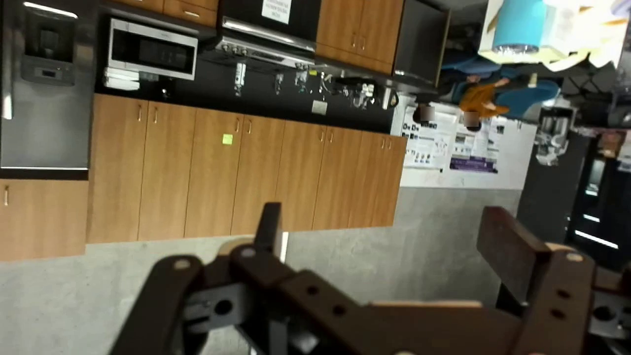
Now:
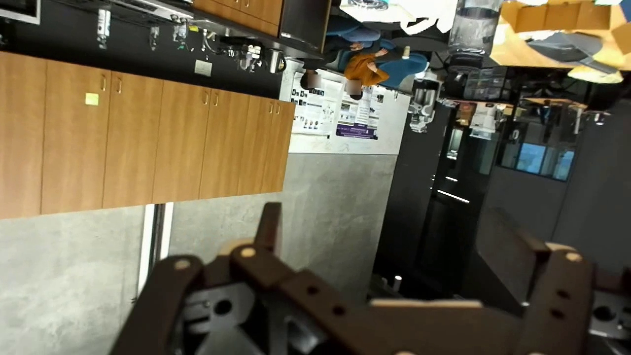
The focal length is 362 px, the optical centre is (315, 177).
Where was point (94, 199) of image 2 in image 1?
[224, 226]
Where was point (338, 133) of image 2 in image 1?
[452, 166]
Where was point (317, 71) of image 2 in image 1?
[430, 104]
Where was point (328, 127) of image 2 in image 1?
[441, 160]
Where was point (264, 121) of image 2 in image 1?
[376, 155]
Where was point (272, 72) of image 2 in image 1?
[384, 108]
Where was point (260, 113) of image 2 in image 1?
[372, 147]
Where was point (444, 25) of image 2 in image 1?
[599, 59]
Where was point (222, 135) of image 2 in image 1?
[335, 169]
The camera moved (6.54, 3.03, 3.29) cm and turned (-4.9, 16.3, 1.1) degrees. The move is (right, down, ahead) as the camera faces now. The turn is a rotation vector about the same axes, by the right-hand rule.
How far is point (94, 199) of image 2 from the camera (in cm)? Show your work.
Match in image 1: (224, 226)
Lens distortion: small
Corrected for the turn = (224, 226) rotated by (4.9, -16.3, -1.1) degrees = (105, 202)
Shift in x = 105 − 94 = 11 px
Pixels from centre = 105 − 315 = -210 px
Depth = (focal length × move right − pixels from centre × move ahead) / shift = (362 × 6.54 − (-210) × 3.29) / 11 = (2367.48 − (-690.9)) / 11 = 3058.38 / 11 = 278.0 cm
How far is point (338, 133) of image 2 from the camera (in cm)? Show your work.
Match in image 1: (452, 166)
Lens distortion: small
Corrected for the turn = (452, 166) rotated by (4.9, -16.3, -1.1) degrees = (343, 135)
Shift in x = 343 − 338 = 5 px, too small to triangulate
Depth ≈ 477.4 cm
